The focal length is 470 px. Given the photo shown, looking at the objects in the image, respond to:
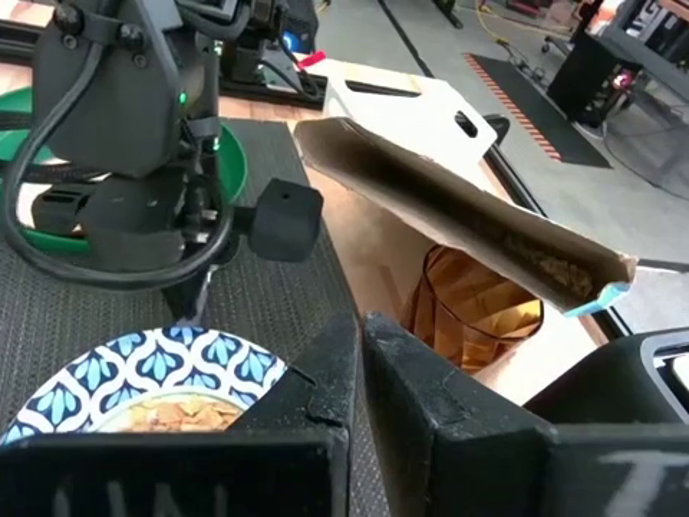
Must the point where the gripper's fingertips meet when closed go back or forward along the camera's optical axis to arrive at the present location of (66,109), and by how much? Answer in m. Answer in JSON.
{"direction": "forward", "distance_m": 0.072}

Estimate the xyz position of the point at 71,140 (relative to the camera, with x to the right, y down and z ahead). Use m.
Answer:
(-0.117, -0.050, 0.193)

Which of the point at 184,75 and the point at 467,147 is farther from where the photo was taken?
the point at 467,147

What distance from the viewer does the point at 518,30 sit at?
14.347ft

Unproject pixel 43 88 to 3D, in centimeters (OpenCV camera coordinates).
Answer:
(-12.2, -6.9, 18.2)

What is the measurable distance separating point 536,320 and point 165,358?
10.09 inches

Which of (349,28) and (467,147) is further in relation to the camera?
(349,28)

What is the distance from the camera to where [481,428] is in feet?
0.19

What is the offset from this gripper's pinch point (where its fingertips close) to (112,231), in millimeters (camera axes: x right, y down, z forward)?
(-118, -31, 111)

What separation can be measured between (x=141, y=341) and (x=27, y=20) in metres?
0.61

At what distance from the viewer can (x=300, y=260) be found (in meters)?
0.29

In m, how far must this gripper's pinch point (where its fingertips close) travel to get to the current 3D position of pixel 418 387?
0.04

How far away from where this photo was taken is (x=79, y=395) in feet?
0.94

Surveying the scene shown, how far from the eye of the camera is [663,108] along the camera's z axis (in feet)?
10.52

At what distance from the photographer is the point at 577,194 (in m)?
2.52

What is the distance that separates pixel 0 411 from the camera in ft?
0.92

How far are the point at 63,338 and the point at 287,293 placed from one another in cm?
17.7

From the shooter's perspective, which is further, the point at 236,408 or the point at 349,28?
the point at 349,28

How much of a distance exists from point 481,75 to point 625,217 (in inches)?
59.05

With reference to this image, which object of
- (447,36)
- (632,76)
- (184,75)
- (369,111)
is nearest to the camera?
(184,75)

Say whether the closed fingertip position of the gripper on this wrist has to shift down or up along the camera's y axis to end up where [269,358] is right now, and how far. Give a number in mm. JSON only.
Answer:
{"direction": "down", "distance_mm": 49}

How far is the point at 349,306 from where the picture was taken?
1.391 feet

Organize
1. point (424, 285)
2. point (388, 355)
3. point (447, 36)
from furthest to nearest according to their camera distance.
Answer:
1. point (447, 36)
2. point (424, 285)
3. point (388, 355)

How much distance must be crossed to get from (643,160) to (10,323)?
3586 millimetres

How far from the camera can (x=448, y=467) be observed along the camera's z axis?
54 mm

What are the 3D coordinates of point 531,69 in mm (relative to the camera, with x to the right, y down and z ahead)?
(1530, -1545, 3865)

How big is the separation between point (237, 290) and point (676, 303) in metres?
2.25
